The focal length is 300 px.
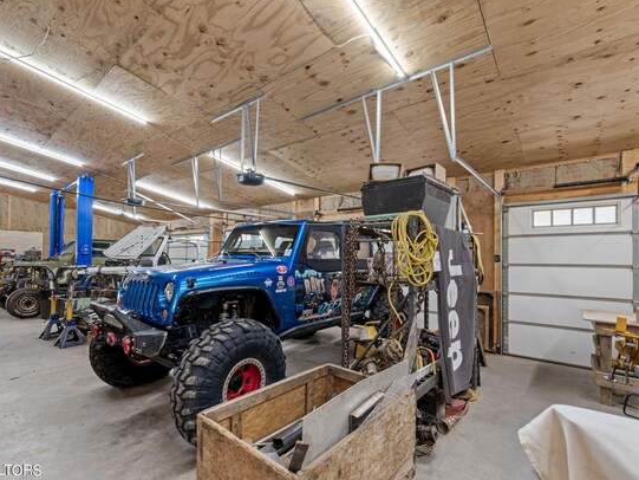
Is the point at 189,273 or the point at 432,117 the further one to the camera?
the point at 432,117

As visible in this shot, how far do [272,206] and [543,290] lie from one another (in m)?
5.94

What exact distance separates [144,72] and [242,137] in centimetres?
110

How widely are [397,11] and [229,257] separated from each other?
114 inches

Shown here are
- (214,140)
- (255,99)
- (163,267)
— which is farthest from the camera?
(214,140)

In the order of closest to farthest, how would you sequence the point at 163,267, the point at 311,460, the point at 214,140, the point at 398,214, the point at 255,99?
the point at 311,460 → the point at 398,214 → the point at 163,267 → the point at 255,99 → the point at 214,140

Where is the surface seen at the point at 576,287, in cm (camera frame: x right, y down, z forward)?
(353, 66, 424)

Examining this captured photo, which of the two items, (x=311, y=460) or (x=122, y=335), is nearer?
(x=311, y=460)

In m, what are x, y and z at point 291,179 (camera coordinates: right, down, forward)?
(-0.55, -1.18, 5.85)

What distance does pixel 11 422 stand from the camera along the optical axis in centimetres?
239

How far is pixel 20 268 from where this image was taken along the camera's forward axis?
7223mm

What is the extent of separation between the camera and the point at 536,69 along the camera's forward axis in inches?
109

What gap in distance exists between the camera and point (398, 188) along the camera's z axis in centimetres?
249

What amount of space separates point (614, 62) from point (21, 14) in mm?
4959

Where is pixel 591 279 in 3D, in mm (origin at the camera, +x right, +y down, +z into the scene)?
(3651, 532, 4164)

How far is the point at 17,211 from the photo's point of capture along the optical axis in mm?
9985

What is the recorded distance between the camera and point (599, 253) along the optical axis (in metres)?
4.13

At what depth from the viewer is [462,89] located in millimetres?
3089

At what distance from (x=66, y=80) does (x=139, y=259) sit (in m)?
3.61

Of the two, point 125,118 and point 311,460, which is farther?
point 125,118

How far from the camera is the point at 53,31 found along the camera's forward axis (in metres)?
2.55

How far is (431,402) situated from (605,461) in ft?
5.86

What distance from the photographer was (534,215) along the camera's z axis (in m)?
4.57
